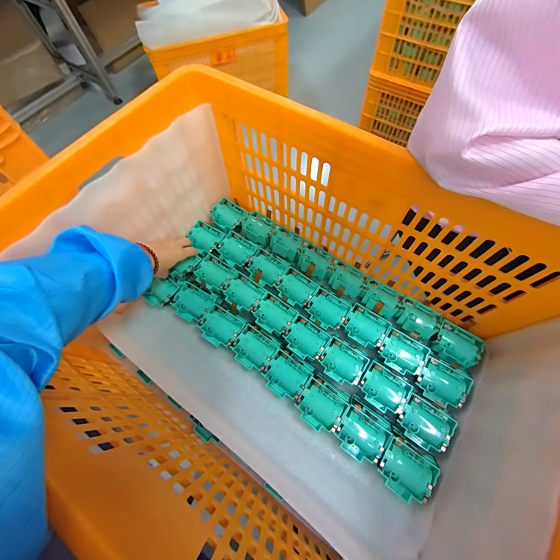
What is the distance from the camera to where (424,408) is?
440 mm

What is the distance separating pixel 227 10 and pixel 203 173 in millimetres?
1115

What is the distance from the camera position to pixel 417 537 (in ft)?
1.22

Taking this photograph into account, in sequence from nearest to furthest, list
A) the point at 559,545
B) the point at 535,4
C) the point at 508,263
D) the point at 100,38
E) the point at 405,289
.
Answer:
the point at 535,4 < the point at 559,545 < the point at 508,263 < the point at 405,289 < the point at 100,38

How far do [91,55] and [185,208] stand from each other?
5.802 feet

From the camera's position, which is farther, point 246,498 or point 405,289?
point 405,289

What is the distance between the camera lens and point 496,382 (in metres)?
0.41

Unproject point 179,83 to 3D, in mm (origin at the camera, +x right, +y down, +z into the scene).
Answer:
(-145, -284, 394)

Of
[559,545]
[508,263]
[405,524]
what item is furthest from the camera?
[405,524]

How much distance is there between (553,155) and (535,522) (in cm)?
33.9

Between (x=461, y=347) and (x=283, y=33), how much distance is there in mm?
1507

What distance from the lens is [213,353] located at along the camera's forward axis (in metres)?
0.52

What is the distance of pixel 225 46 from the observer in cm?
122.8

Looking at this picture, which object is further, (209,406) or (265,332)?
(265,332)

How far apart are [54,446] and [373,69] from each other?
52.55 inches

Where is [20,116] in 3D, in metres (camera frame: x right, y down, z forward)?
(-1.428, -0.900, 1.500)

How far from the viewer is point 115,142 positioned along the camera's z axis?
0.38m

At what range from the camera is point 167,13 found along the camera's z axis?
3.639 feet

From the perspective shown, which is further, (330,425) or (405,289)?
(405,289)

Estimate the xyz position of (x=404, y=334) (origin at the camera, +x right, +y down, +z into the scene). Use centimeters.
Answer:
(22.4, 9.9, 49.3)

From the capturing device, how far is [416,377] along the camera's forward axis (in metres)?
0.47

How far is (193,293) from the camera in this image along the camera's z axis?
535 millimetres

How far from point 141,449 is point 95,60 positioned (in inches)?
84.33
